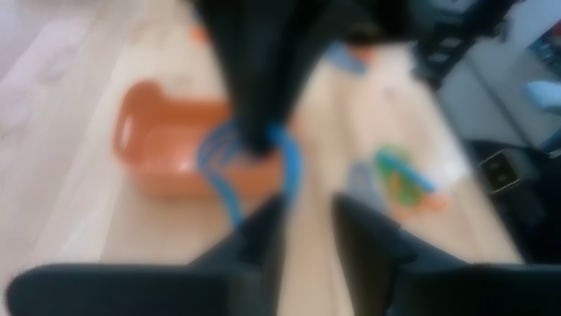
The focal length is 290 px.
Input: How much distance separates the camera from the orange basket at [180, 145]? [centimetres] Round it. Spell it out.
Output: twenty-nine centimetres
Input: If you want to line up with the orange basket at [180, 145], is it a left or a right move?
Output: left
